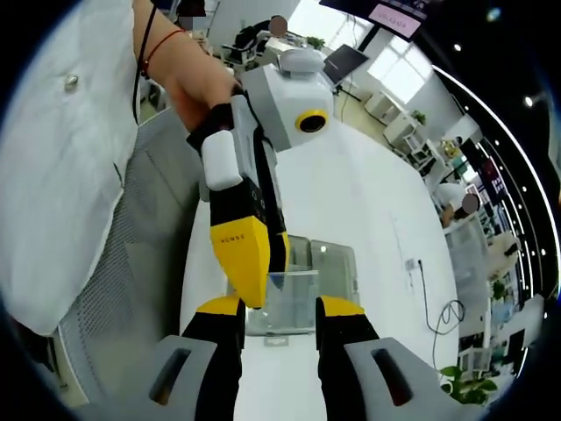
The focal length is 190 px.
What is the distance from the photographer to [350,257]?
1.182 feet

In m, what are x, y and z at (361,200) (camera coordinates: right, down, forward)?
(0.240, -0.041, 0.518)

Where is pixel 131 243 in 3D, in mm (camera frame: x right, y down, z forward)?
(-188, 37, 175)

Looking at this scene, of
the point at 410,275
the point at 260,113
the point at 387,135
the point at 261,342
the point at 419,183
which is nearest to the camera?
the point at 260,113

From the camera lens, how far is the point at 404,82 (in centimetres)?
314.4

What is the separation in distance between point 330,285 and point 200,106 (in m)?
0.336

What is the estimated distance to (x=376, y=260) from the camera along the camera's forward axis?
1.410 ft

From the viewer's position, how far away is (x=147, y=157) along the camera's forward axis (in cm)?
19.8

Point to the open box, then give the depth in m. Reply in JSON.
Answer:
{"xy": [337, 262], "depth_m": 0.346}

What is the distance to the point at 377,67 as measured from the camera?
309.5 cm

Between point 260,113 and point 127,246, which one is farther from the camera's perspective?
point 127,246

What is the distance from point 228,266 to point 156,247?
0.209m

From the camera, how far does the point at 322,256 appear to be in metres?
0.334

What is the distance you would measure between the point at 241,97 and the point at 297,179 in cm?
34.5

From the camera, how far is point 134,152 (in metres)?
0.170

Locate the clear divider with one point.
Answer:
[289, 317]

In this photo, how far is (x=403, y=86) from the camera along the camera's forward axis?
128.21 inches

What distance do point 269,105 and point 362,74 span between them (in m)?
5.165

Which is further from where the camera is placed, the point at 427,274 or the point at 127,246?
the point at 427,274
